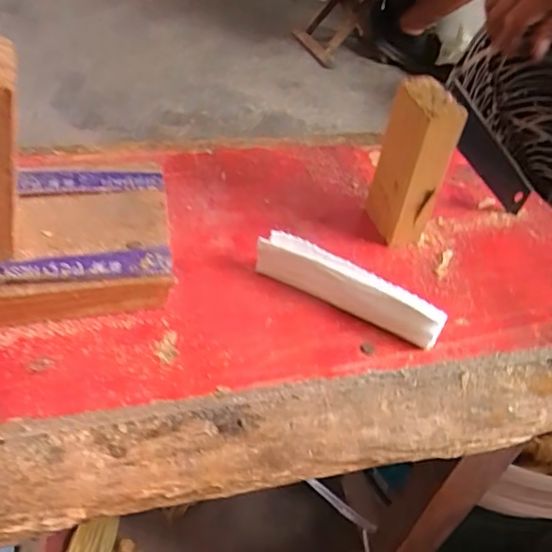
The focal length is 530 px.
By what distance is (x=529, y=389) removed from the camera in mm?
227

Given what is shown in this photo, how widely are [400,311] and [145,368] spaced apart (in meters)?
0.104

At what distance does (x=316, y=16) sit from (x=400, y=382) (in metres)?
1.708

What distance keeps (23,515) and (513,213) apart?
0.274 meters

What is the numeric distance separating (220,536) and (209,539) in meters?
0.012

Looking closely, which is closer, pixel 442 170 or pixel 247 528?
pixel 442 170

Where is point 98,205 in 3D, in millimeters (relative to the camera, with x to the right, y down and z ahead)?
(-82, -33, 243)

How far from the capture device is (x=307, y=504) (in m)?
0.606

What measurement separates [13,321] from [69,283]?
2.7 centimetres

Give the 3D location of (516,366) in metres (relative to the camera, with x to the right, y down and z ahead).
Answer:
(0.107, 0.040, 0.235)

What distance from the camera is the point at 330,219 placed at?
276mm

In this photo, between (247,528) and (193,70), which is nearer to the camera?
(247,528)

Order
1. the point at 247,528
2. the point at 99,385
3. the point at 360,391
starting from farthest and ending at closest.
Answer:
the point at 247,528
the point at 360,391
the point at 99,385

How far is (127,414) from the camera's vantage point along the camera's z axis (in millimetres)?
194

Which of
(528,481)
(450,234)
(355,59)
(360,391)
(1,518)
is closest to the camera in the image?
(1,518)

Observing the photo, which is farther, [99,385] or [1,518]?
[99,385]

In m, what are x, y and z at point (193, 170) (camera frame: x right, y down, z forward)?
(-0.046, -0.060, 0.299)

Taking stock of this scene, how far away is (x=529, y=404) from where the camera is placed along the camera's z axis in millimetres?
223

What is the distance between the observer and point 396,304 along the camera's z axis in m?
0.216

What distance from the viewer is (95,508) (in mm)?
178

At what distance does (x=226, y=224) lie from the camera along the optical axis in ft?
0.875

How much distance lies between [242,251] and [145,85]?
3.981 ft

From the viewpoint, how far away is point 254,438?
0.198 meters
